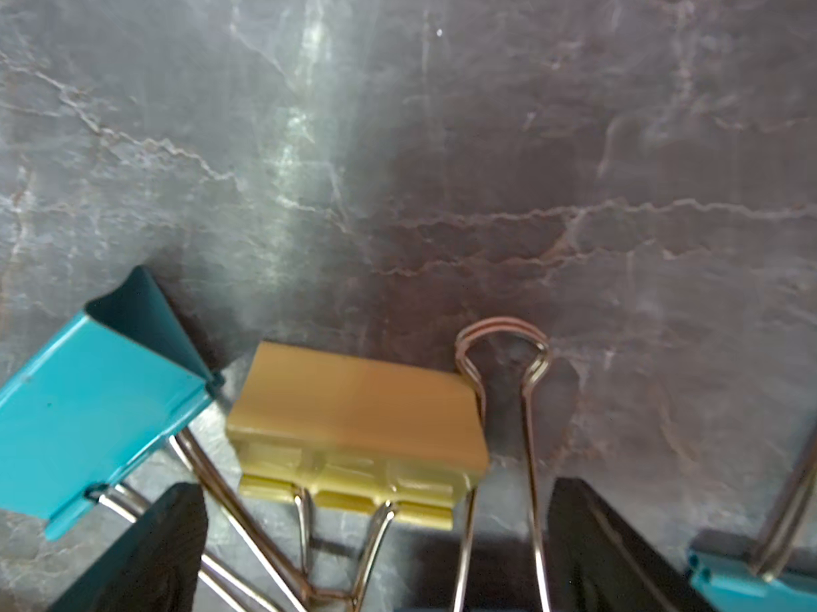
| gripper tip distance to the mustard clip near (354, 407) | 2 cm |
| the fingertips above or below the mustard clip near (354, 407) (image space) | below |
